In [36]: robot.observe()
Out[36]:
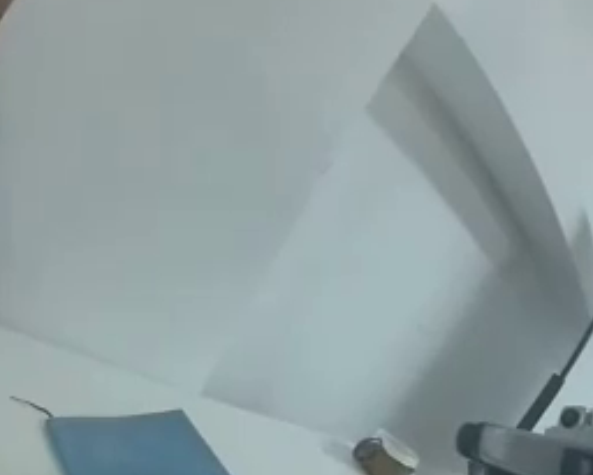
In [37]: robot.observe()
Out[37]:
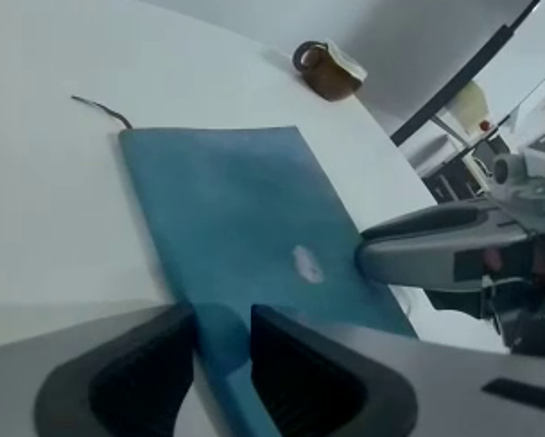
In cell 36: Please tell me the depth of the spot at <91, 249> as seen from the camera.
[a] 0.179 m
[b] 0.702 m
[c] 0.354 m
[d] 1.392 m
c

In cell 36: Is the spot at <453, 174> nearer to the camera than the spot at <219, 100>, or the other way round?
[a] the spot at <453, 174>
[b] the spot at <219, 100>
b

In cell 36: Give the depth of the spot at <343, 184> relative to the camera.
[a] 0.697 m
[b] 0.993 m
a

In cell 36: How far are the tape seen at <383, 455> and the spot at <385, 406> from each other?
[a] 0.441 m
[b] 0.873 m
a

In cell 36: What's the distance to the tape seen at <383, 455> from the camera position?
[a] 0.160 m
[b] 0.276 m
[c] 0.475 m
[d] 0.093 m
c

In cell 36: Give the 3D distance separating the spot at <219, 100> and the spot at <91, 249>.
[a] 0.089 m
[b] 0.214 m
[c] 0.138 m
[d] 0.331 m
b

